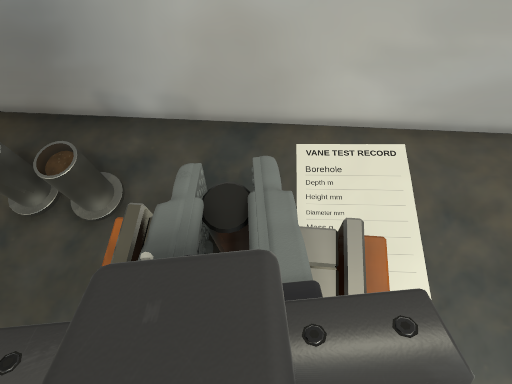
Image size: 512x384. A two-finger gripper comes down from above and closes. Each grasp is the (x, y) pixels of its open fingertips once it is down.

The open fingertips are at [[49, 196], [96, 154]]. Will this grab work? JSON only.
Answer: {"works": true}

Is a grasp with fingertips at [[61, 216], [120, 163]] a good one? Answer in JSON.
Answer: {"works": false, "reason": "slips"}

